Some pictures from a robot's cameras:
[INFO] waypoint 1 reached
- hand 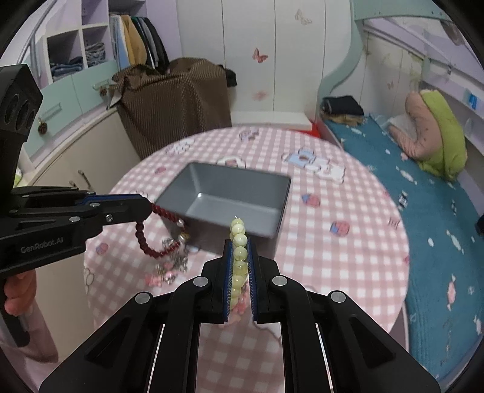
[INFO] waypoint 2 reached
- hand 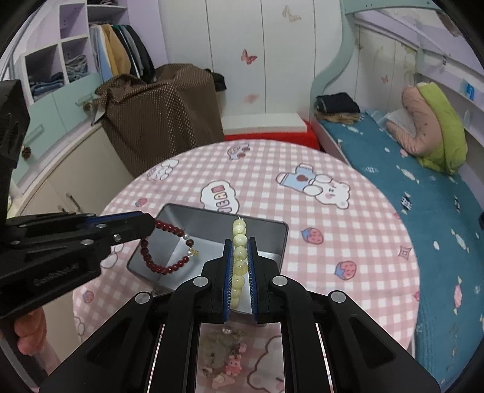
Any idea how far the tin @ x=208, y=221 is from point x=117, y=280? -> 17 centimeters
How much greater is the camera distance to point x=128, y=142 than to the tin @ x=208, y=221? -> 62 centimeters
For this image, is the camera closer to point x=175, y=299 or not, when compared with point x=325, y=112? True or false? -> true
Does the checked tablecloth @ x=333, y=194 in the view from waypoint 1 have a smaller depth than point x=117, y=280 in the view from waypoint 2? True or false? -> false
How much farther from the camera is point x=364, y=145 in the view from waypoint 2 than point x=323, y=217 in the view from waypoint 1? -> 67 centimeters
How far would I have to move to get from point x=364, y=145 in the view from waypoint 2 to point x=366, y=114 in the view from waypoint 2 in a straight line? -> 67 centimeters
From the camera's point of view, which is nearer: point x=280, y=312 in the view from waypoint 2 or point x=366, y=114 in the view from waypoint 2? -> point x=280, y=312 in the view from waypoint 2
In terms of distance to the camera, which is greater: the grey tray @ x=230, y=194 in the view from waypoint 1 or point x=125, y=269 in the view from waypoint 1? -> the grey tray @ x=230, y=194 in the view from waypoint 1
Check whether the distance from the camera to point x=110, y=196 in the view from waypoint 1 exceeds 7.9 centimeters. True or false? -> true
